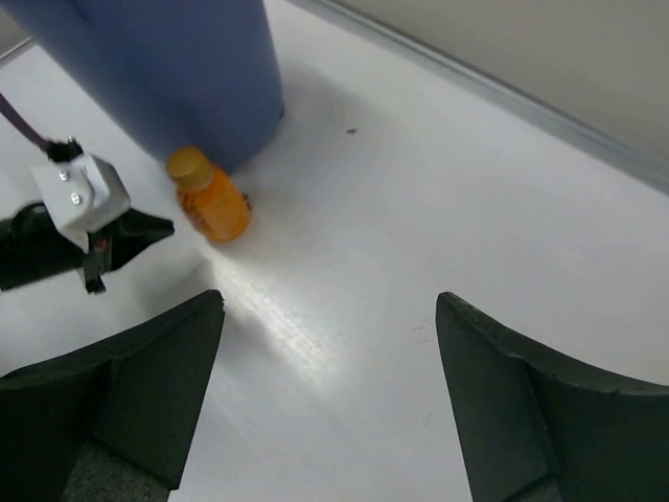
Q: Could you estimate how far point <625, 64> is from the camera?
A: 431 millimetres
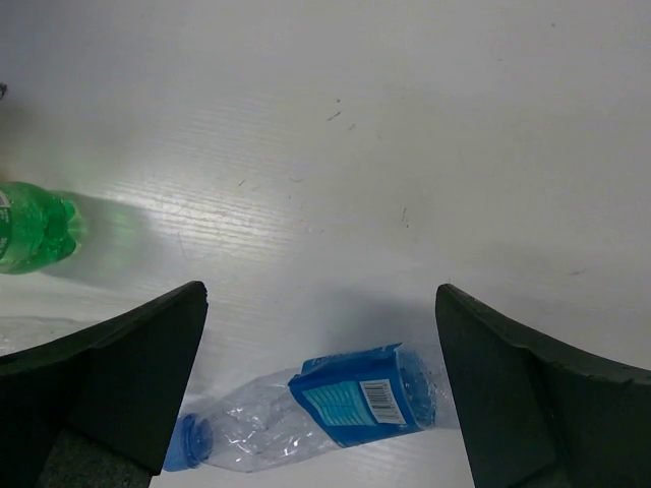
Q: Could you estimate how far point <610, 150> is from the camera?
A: 268 millimetres
